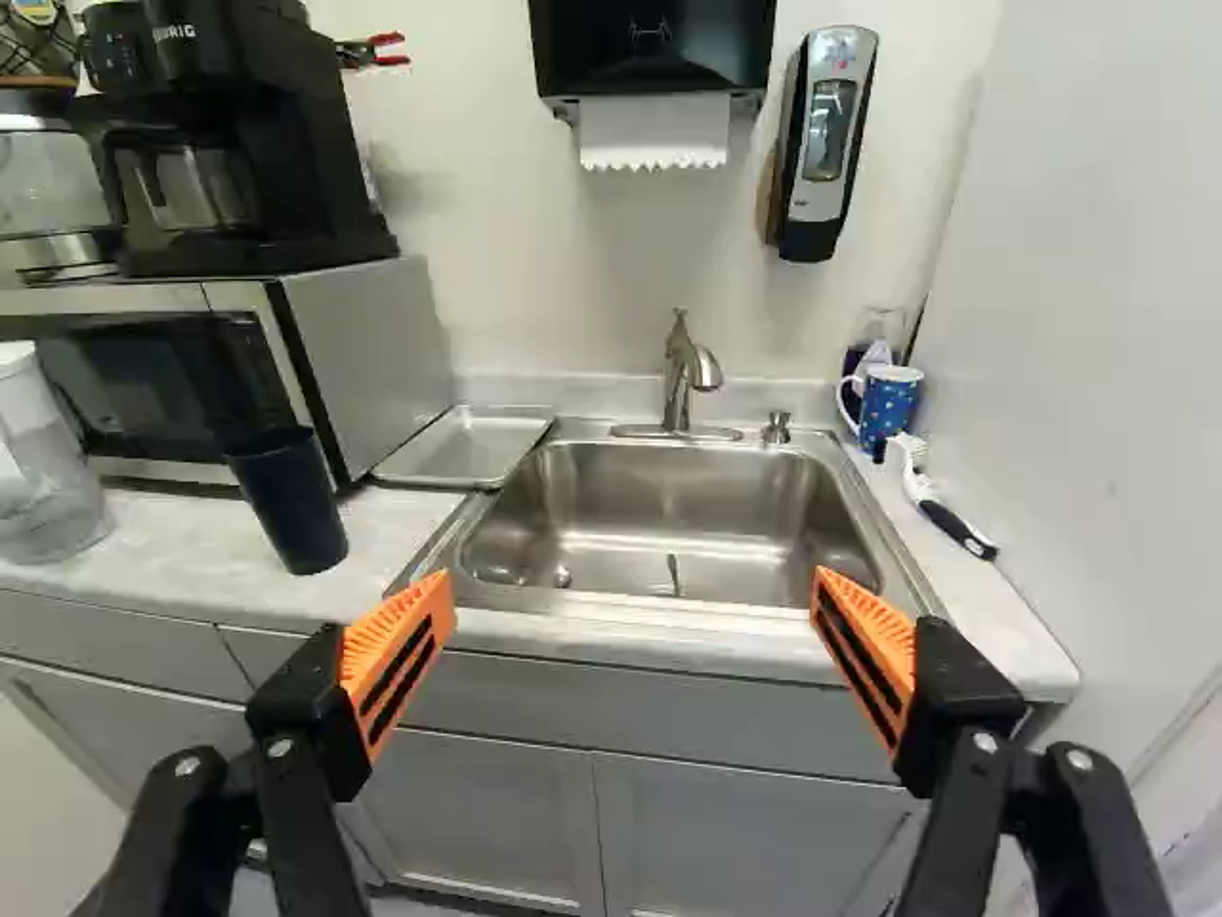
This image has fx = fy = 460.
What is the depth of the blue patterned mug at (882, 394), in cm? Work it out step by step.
True size ≈ 11.3 cm
Opposite edges: (867, 369), (903, 429)
Size in the image = √((903 − 867)² + (429 − 369)²) = 70 px
Depth = focal length × true size / size in the image = 460 × 11.3 / 70 = 74.3 cm
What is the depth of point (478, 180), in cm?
77.9
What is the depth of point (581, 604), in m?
0.491
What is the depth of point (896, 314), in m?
0.752
